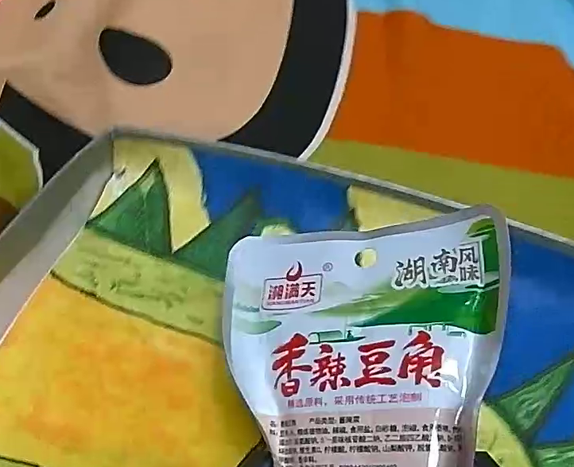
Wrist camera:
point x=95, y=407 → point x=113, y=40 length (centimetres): 20
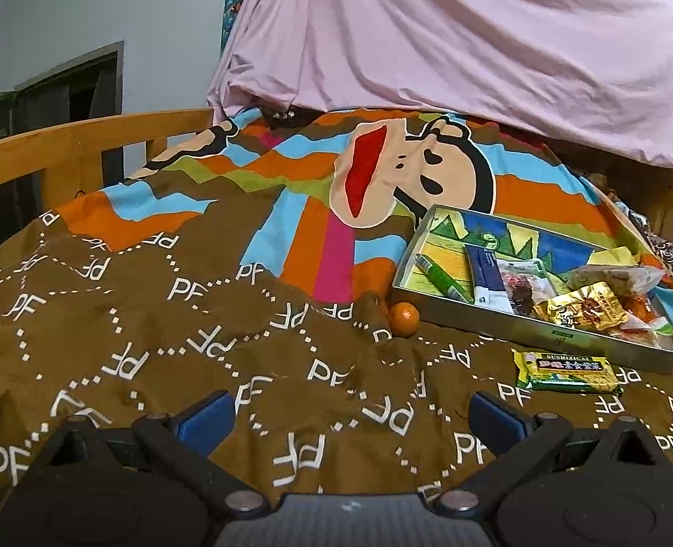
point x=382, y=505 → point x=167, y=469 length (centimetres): 5
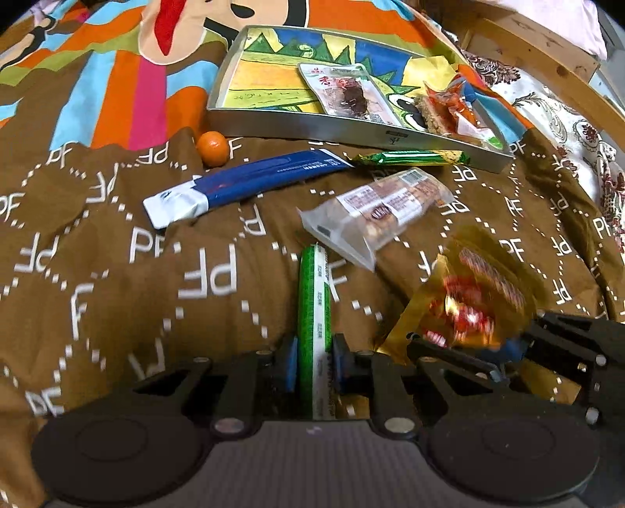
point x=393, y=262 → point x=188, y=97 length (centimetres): 24
